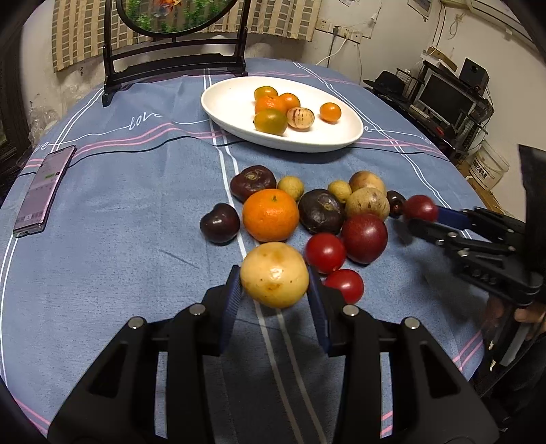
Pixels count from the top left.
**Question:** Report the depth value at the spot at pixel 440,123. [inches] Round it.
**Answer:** 40 in

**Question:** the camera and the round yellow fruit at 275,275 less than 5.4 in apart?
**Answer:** yes

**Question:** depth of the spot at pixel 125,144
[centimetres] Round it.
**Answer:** 22 cm

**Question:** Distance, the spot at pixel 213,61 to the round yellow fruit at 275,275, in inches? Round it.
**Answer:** 21 in

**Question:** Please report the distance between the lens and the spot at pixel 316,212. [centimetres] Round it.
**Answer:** 17 cm

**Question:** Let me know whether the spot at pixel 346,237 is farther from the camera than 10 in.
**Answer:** no

